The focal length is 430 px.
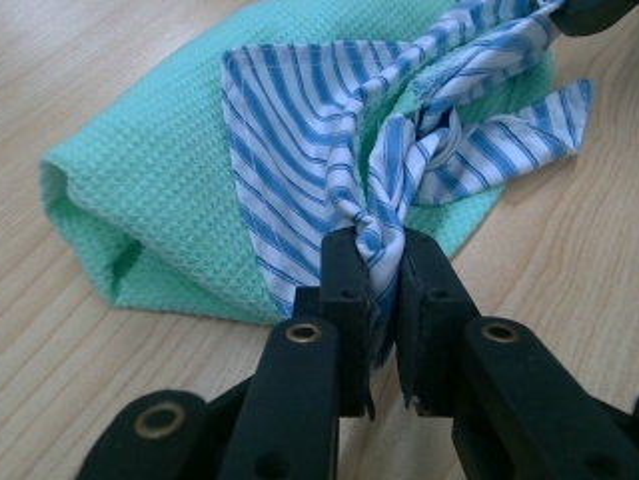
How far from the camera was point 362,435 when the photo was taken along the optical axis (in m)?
0.11

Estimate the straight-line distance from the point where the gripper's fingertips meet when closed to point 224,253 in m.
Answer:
0.04

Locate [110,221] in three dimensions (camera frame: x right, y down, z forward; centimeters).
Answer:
(-5.5, -0.5, 11.4)

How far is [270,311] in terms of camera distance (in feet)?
0.34

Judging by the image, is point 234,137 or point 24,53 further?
point 24,53

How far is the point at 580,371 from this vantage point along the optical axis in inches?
4.28

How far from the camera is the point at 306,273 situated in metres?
0.10

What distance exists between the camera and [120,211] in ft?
0.37

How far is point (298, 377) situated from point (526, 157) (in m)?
0.10

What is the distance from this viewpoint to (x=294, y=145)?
0.12 m

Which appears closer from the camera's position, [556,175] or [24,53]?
[556,175]

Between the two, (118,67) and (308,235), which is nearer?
(308,235)

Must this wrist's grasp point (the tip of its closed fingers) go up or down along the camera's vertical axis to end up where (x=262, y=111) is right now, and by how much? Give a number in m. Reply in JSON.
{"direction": "up", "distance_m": 0.040}

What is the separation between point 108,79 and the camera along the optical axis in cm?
18.5

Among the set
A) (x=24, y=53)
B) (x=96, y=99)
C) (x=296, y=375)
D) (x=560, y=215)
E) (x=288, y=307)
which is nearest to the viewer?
(x=296, y=375)

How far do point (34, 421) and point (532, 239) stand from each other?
14.9 cm

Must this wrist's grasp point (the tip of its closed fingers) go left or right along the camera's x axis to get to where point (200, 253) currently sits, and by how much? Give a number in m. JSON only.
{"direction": "left", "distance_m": 0.045}

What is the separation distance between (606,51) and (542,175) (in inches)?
2.96

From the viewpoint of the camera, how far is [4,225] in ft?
0.49

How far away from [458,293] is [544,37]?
98 mm

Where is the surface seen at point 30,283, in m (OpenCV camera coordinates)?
(-0.091, 0.014, 0.138)

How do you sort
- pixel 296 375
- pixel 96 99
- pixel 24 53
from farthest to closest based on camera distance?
1. pixel 24 53
2. pixel 96 99
3. pixel 296 375

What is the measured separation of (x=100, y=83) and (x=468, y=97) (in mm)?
150

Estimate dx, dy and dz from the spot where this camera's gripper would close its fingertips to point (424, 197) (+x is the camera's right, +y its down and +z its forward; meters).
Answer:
(0.016, -0.018, 0.008)

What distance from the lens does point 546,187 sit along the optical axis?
13.6cm

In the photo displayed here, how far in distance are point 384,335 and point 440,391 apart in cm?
1.8

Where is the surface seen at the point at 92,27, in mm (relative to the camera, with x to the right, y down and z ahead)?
(-108, -101, 206)
